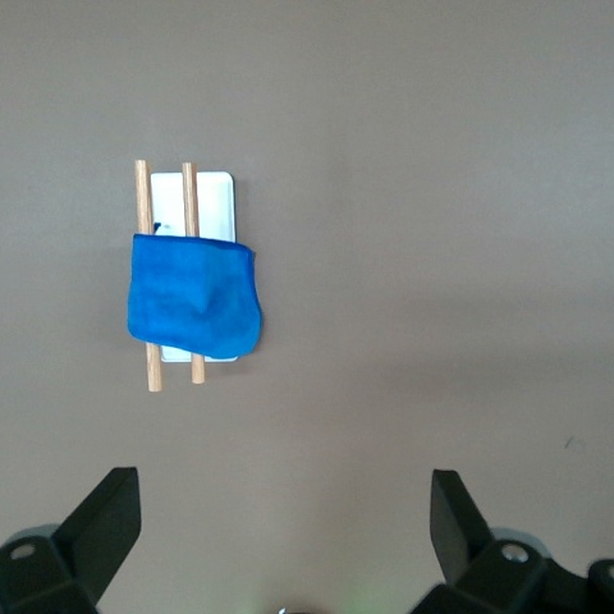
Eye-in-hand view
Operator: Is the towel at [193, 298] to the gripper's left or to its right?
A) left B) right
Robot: A)
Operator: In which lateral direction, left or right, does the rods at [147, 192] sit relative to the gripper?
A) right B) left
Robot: B)
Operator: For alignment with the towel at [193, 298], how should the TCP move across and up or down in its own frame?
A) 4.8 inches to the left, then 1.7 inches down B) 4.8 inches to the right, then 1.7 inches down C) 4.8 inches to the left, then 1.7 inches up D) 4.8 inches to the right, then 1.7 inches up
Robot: C)
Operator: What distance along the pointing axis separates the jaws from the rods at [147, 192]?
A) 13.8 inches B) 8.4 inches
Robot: A)
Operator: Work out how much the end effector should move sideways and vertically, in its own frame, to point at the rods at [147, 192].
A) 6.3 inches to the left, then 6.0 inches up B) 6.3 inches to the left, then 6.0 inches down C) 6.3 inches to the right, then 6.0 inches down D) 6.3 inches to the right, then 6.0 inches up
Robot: A)
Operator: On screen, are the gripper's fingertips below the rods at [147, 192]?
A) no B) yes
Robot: B)
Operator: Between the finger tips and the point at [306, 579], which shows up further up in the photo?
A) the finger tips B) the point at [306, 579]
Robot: A)
